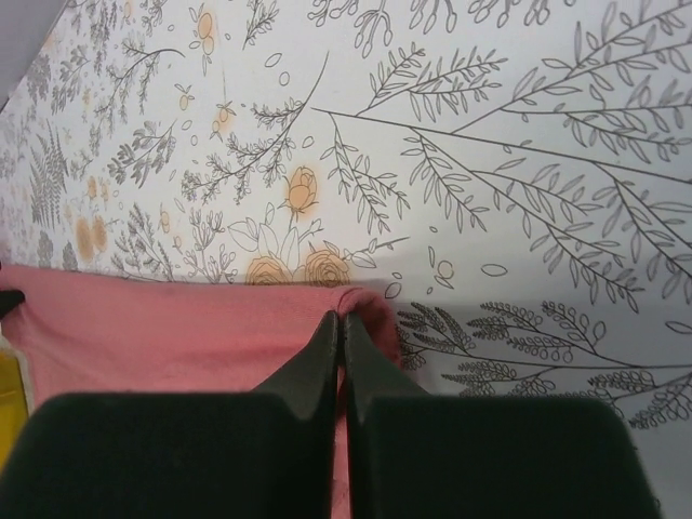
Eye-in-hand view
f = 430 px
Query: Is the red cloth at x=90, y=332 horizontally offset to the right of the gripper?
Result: no
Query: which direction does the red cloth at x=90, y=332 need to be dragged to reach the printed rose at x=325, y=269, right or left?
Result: right
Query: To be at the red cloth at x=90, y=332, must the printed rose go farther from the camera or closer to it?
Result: farther
